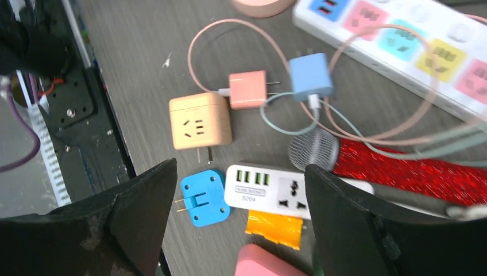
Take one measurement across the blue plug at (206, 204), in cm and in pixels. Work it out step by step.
True size ≈ 6.4 cm
Edges: (200, 172), (210, 224)
Apparent size = √((210 - 200)² + (224 - 172)²) = 53 px
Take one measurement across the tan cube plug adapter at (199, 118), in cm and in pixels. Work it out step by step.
True size ≈ 5.7 cm
Edges: (197, 94), (203, 146)
Apparent size = √((203 - 197)² + (146 - 94)²) = 52 px
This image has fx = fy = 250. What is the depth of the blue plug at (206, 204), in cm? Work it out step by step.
Depth = focal length · true size / apparent size = 250 · 6.4 / 53 = 30.2 cm
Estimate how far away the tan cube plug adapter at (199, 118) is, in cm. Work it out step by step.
Depth = focal length · true size / apparent size = 250 · 5.7 / 52 = 27.4 cm
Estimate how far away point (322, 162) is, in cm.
25.2
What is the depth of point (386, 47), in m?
0.254
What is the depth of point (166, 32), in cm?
33.8
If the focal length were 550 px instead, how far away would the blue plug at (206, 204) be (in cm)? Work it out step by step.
Depth = focal length · true size / apparent size = 550 · 6.4 / 53 = 66.4 cm
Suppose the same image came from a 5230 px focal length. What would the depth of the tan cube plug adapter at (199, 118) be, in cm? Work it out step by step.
Depth = focal length · true size / apparent size = 5230 · 5.7 / 52 = 573.3 cm
